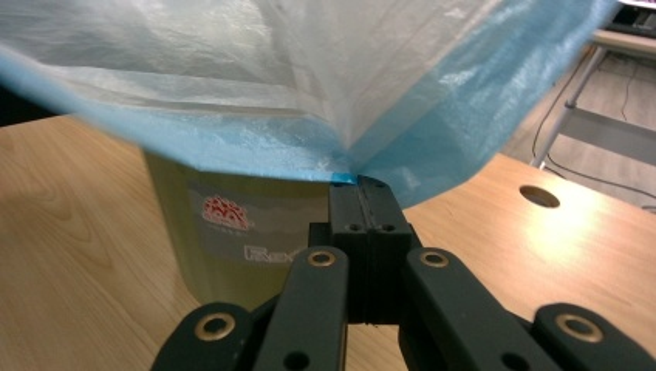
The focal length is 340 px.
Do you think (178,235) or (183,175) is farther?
(178,235)

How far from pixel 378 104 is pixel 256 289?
142 mm

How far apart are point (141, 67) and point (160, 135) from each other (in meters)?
0.028

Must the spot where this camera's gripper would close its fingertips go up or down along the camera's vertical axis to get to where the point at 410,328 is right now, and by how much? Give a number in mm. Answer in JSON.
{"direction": "down", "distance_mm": 25}

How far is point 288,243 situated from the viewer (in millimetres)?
178

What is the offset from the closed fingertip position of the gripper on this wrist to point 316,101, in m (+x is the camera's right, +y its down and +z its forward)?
(-0.013, -0.036, 0.006)

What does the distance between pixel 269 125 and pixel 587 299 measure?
33.7cm

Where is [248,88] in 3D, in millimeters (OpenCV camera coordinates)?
(-27, -34, 117)

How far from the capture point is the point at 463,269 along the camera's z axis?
0.221ft

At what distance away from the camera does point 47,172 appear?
0.350 metres

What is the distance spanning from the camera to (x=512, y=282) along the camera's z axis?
12.05 inches

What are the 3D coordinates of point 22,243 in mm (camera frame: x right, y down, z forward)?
(-249, 48, 273)

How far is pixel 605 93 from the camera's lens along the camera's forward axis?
3.262 m

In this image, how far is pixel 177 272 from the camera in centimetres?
26.9

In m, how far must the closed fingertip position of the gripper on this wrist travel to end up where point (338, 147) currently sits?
0.022

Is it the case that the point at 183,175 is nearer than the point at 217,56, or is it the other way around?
the point at 217,56

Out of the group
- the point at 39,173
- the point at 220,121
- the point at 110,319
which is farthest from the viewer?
the point at 39,173

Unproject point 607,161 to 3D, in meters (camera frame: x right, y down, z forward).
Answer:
(1.737, -0.146, 2.070)

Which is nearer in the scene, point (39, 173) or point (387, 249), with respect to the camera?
point (387, 249)

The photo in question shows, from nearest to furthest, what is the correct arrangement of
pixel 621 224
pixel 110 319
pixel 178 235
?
1. pixel 178 235
2. pixel 110 319
3. pixel 621 224

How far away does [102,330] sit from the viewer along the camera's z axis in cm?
22.3

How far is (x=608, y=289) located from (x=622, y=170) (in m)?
2.250

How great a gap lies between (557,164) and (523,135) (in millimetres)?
334

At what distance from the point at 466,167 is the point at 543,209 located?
0.367 m

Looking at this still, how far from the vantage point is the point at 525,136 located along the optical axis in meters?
2.194

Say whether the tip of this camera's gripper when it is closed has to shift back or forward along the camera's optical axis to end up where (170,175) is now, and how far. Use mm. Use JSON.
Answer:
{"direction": "forward", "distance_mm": 58}

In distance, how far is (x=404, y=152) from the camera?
12.0 centimetres
